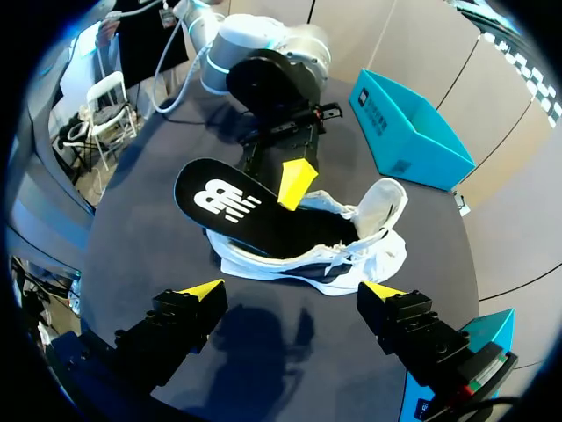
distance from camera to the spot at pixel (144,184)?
11in
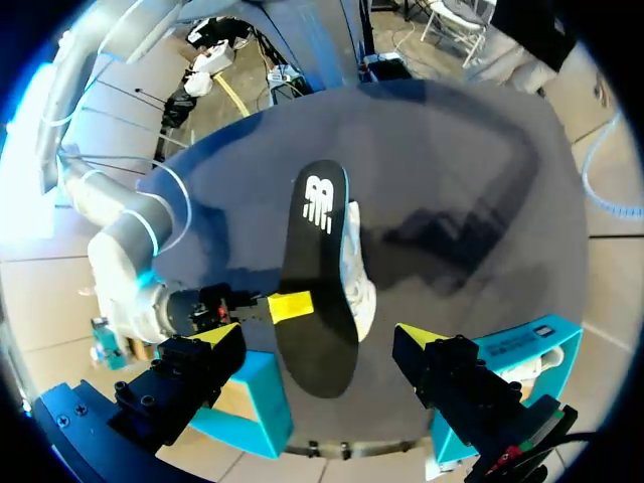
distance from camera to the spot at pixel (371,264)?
16in
